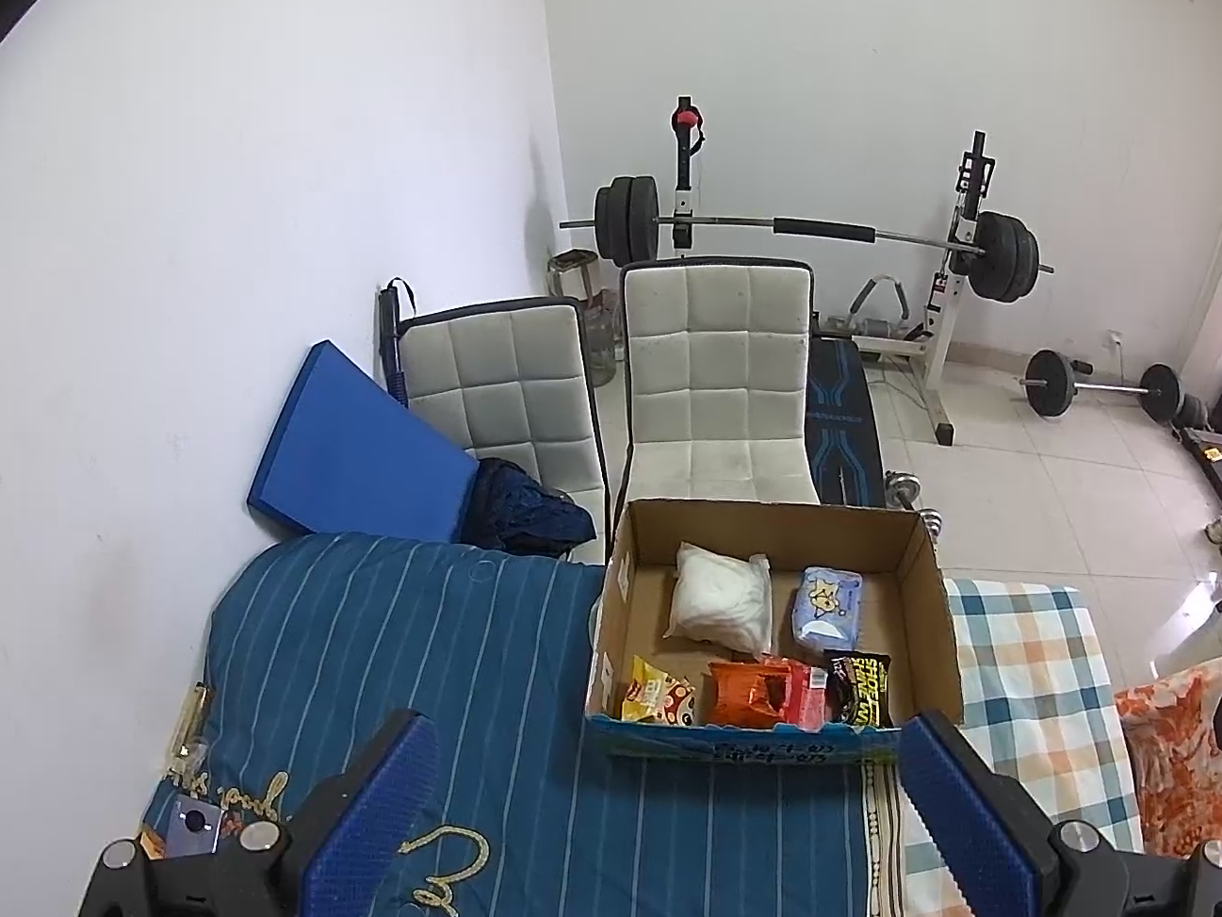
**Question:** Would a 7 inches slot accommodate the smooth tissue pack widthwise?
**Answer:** yep

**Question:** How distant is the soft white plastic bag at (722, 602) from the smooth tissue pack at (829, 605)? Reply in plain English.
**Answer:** It's about 4.7 inches.

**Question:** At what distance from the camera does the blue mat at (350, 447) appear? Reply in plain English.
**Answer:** It's 31.5 inches away.

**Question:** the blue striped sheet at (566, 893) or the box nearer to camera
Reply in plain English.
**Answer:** The blue striped sheet is closer.

